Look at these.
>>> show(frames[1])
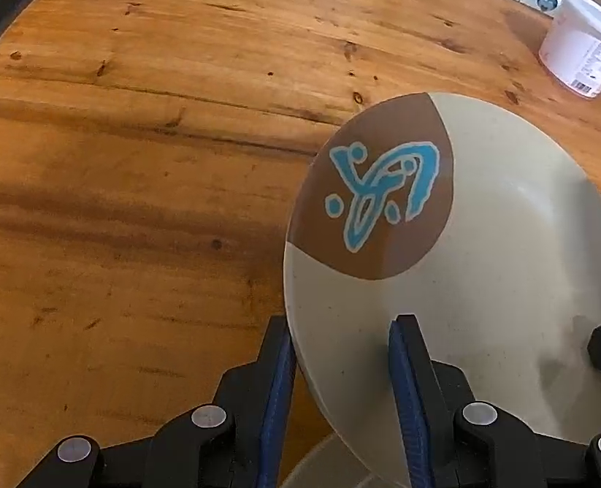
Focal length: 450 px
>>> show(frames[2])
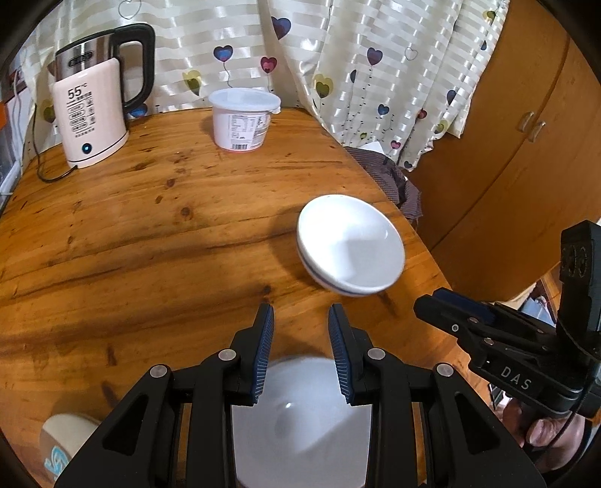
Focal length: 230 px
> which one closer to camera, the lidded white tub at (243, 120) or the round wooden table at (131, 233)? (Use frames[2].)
Out of the lidded white tub at (243, 120) and the round wooden table at (131, 233), closest to the camera is the round wooden table.
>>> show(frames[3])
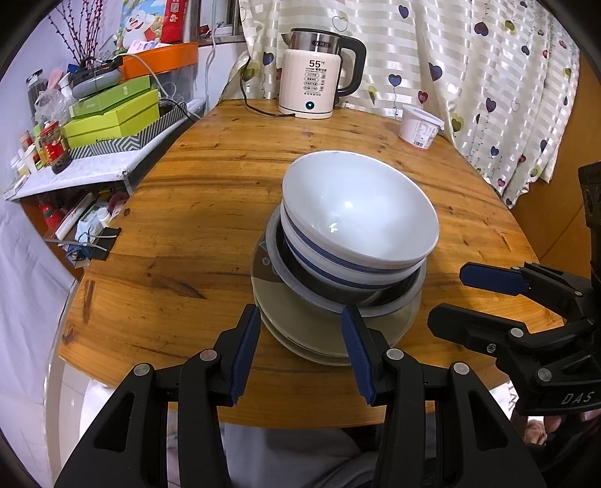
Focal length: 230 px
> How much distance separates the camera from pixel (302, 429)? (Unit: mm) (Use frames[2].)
Along the camera's viewing axis, pixel (302, 429) is 149 millimeters out.
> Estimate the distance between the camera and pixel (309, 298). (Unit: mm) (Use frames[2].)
The distance between the lens and pixel (309, 298) is 233 millimeters.
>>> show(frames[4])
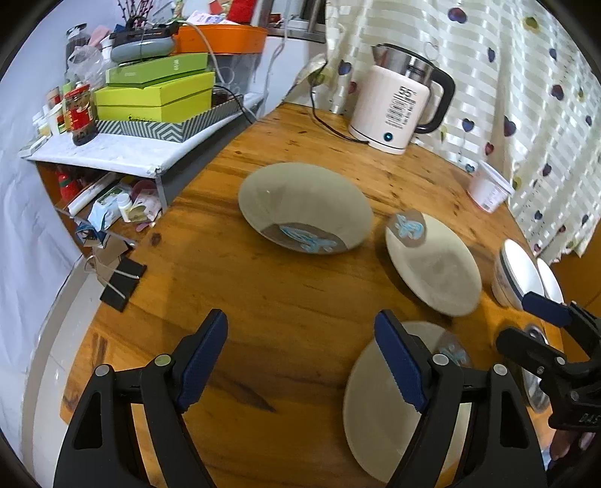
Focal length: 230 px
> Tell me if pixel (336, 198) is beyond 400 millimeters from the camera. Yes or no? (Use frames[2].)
No.
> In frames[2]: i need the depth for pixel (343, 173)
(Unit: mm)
Seen from the camera, pixel (343, 173) lies at a depth of 386 millimeters.
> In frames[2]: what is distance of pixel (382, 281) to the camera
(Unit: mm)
The distance between the lens and pixel (382, 281) is 198 millimeters.
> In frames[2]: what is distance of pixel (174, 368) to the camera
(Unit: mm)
The camera sees pixel (174, 368) at a depth of 160 millimeters.
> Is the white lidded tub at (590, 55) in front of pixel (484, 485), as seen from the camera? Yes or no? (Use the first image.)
No.
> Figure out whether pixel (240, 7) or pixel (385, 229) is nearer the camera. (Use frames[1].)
Of pixel (385, 229) and pixel (240, 7), the one in front from the camera's view is pixel (385, 229).
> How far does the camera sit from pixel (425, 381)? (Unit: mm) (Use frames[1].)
By my estimate, pixel (425, 381) is 90 millimeters from the camera.
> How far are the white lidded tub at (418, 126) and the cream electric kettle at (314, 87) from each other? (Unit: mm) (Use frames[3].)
From the white lidded tub at (418, 126) to the cream electric kettle at (314, 87) it is 265 millimeters.
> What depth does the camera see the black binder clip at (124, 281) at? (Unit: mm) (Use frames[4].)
The photo places the black binder clip at (124, 281) at a depth of 162 millimeters.
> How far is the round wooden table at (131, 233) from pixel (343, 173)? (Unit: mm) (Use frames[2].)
The straight-line distance between the round wooden table at (131, 233) and pixel (343, 173) is 342 millimeters.
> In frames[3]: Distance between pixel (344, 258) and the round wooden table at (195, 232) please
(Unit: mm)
The estimated distance from the round wooden table at (195, 232) to pixel (344, 258) is 187 millimeters.
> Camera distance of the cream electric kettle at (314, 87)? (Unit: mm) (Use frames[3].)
The photo places the cream electric kettle at (314, 87) at a depth of 437 millimeters.
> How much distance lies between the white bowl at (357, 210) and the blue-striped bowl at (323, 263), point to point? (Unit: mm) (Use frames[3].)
The white bowl at (357, 210) and the blue-striped bowl at (323, 263) sit about 88 millimeters from each other.
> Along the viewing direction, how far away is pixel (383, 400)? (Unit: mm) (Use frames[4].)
Pixel (383, 400) has a depth from the camera of 143 millimeters.
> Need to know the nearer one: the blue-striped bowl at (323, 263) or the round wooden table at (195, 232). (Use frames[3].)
Of the blue-striped bowl at (323, 263) and the round wooden table at (195, 232), nearest the camera position is the blue-striped bowl.
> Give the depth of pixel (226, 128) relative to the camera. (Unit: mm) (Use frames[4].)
Seen from the camera, pixel (226, 128) lies at a depth of 438 millimeters.
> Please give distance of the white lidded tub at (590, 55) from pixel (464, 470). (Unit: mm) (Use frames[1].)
Pixel (464, 470) lies at a distance from the white lidded tub at (590, 55) of about 466 millimeters.
